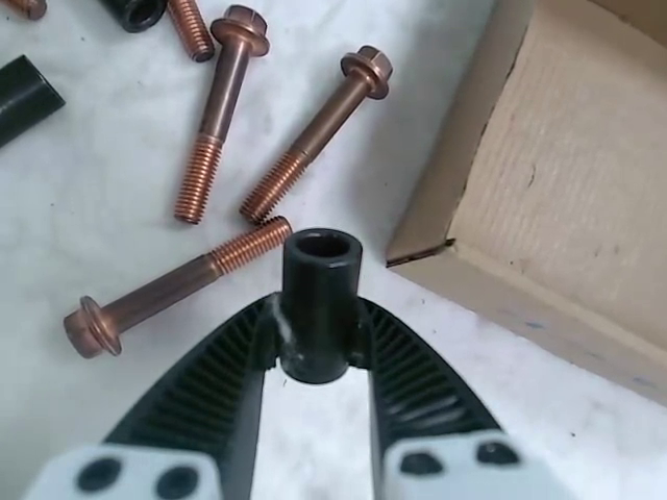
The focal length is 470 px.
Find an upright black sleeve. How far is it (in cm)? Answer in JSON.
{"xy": [321, 271], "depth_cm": 11.6}
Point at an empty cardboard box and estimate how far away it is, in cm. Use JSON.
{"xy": [563, 188], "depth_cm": 21.4}
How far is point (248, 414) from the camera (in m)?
0.10
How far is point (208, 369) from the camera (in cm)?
10.5
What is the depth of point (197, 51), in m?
0.18
